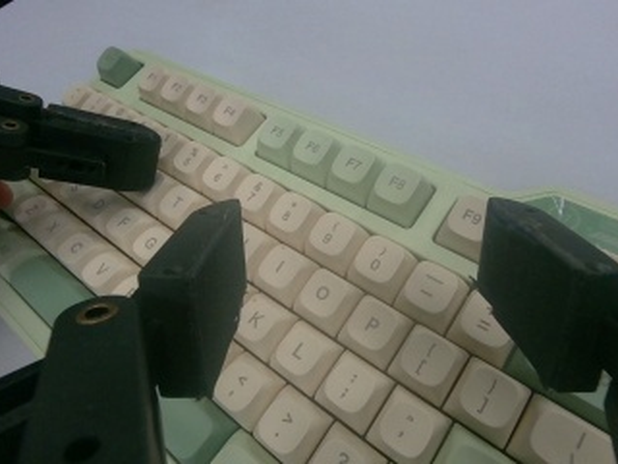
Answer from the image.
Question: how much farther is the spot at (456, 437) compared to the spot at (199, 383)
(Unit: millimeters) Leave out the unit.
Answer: 33

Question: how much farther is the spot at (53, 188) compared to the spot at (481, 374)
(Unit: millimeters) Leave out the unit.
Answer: 86

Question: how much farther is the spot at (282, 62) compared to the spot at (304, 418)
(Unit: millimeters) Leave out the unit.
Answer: 143

